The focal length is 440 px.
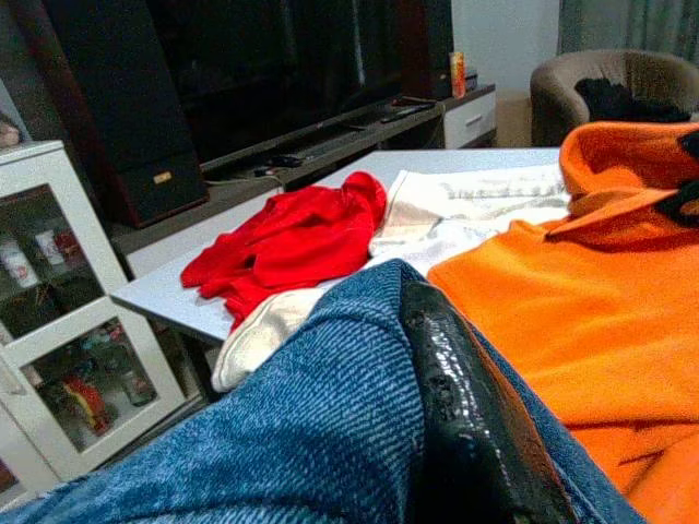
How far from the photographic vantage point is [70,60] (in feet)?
3.310

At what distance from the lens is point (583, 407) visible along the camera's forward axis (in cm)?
22.5

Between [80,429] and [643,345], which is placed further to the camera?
[80,429]

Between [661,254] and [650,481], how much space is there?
0.428ft

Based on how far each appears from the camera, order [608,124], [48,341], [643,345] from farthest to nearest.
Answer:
1. [48,341]
2. [608,124]
3. [643,345]

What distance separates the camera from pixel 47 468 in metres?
1.107

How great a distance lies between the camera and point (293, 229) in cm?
59.8

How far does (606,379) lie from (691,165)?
0.159m

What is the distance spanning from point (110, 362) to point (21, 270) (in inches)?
13.28

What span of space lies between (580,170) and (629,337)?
0.154 m

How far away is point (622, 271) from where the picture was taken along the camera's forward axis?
0.265 m

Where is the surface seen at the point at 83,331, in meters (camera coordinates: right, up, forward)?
(-0.669, -0.191, 1.111)

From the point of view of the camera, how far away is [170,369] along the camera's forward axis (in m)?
1.264

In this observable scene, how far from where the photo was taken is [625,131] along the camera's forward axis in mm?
315

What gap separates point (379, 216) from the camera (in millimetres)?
612

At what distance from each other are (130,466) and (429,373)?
0.044 metres

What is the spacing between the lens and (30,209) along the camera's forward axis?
1.009 metres

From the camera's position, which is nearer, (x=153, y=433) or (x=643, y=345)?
(x=643, y=345)

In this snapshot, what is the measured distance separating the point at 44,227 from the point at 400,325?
1.216 metres

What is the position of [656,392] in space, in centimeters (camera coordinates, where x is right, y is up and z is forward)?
(15.5, -6.8, 21.7)

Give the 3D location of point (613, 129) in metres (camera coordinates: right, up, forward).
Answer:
(0.196, 0.094, 0.321)

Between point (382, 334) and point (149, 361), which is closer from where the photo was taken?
point (382, 334)

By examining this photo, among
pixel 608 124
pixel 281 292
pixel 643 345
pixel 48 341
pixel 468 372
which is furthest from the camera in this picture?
pixel 48 341
